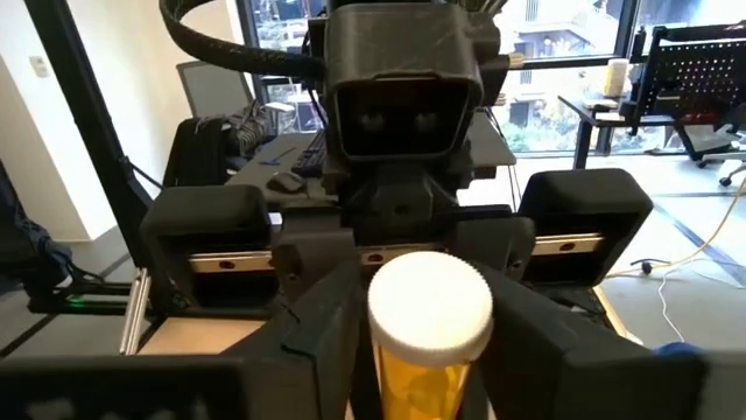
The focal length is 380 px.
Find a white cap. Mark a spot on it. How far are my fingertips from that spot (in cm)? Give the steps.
Where the fingertips would meet: pixel (417, 273), depth ≈ 10.9 cm
White cap: pixel (430, 309), depth ≈ 7.6 cm
Forward = object depth − fingertip depth = 7.6 − 10.9 = -3.3 cm
Right of the fingertips ≈ 0.0 cm
Down from the fingertips ≈ 0.2 cm
Distance = √(forward² + right² + down²) = √((-3.3)² + 0.0² + 0.2²) = 3.3 cm
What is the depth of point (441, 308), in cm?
7.6
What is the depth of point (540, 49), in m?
3.19
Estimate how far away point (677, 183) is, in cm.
285.0
